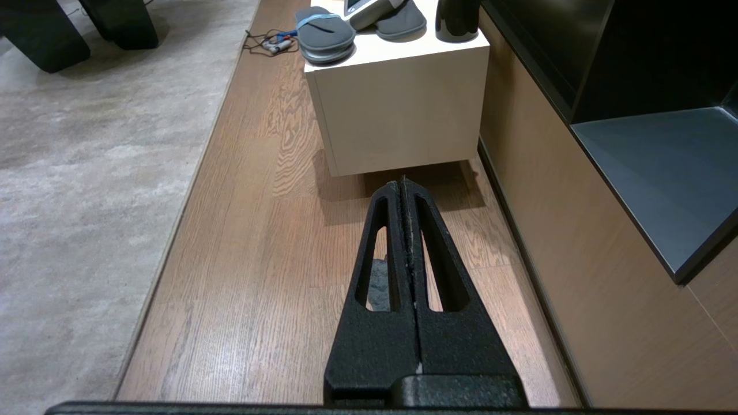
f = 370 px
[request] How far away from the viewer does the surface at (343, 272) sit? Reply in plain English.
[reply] The surface at (343, 272) sits 89.2 centimetres from the camera.
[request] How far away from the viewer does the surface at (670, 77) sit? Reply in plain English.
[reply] The surface at (670, 77) sits 53.8 centimetres from the camera.
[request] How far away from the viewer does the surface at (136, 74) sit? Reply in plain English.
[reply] The surface at (136, 74) sits 173.9 centimetres from the camera.
